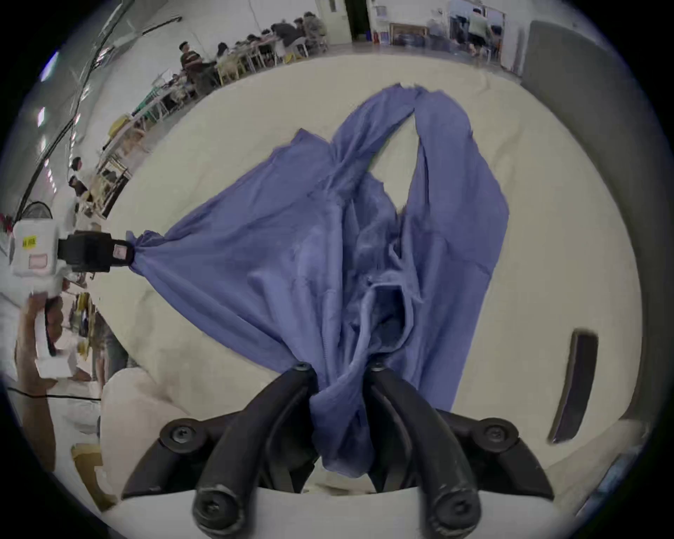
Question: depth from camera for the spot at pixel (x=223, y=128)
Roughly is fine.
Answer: 425 mm

